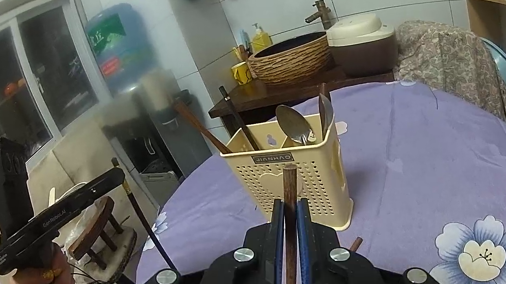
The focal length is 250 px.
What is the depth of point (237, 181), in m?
0.515
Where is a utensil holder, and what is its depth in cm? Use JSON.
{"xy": [321, 176], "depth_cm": 27.9}
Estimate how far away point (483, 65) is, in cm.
63.0
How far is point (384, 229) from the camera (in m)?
0.307
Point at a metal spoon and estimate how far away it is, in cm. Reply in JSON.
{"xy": [294, 125], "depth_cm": 32.1}
